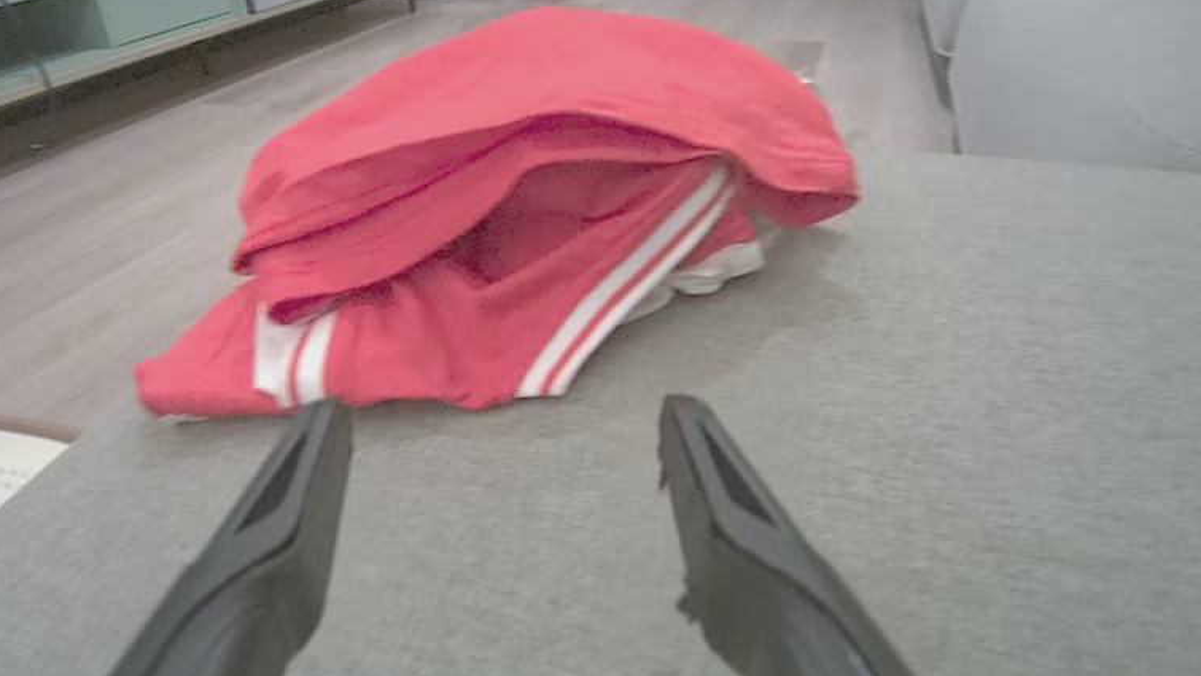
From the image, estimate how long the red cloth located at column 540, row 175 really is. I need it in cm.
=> Around 24.2 centimeters long.
